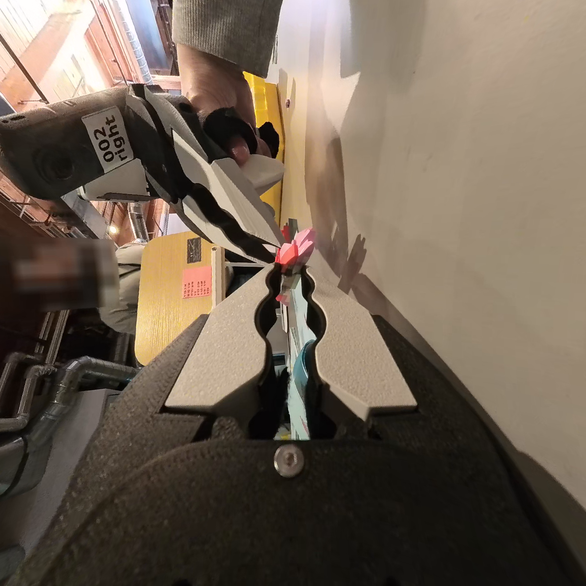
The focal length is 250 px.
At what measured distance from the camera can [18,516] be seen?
2.08 metres

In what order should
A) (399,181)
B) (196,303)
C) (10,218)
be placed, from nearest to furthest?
(399,181) < (196,303) < (10,218)

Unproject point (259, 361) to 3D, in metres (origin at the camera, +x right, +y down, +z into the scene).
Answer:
(-0.010, 0.021, 0.076)

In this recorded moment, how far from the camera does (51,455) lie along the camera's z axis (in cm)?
227.4

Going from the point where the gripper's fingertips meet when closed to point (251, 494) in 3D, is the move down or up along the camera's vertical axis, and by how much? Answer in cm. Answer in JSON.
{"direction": "down", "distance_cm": 5.2}

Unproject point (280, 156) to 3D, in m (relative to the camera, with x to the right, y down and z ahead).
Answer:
(-0.024, -0.261, 0.470)

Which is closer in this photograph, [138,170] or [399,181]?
[399,181]

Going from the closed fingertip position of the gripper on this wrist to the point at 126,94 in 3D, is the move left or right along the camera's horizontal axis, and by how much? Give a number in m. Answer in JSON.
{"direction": "left", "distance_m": 0.116}

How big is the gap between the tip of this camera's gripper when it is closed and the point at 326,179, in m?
0.09

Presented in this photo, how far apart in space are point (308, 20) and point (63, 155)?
0.24m

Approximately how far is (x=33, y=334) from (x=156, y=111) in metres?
3.59

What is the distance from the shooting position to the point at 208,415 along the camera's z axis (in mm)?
62

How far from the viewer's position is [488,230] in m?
0.06

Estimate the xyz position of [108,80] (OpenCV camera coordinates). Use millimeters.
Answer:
(-3436, -3966, 4587)

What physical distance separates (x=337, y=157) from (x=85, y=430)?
334.0cm

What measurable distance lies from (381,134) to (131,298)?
1.17 m

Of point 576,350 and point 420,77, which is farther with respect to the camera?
point 420,77

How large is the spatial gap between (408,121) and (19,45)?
5.38 m

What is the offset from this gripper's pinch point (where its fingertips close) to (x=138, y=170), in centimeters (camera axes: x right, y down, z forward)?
(-60.3, -46.3, 80.4)

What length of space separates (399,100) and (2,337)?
3.62 meters

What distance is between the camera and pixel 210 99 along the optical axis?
0.18m

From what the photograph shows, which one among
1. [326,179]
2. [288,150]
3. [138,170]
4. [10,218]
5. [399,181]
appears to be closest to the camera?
[399,181]

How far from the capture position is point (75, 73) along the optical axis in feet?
12.59

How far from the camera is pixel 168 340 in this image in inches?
23.33

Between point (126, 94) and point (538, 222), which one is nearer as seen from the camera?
point (538, 222)

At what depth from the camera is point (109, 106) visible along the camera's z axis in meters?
0.17

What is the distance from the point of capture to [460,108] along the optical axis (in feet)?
0.22
